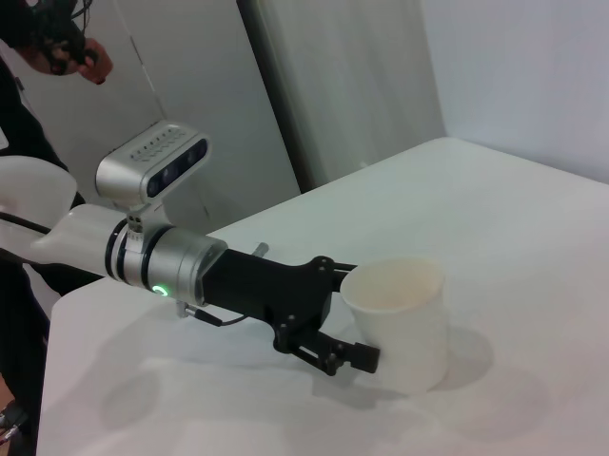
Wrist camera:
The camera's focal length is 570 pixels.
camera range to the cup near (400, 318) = 38.3 cm
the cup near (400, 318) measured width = 6.5 cm
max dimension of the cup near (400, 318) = 9.7 cm
